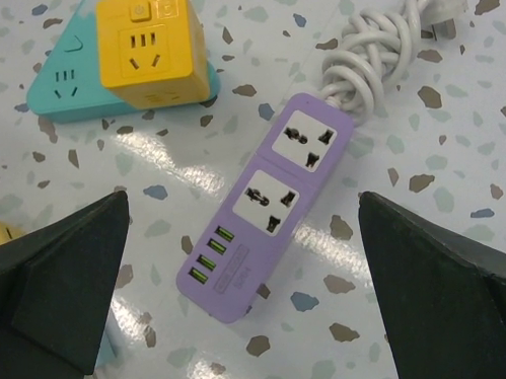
Which side of the image would the teal power strip located at (68, 92) move toward on its way to the yellow cube located at (151, 36), the left or the right? Answer: Right
Horizontal direction for moving the yellow cube located at (151, 36) to the purple power strip located at (239, 249)? (left/right) Answer: Right
Based on the photo, is the purple power strip located at (239, 249) too wide to grip with fingers that open to 1 inch? Answer: Yep
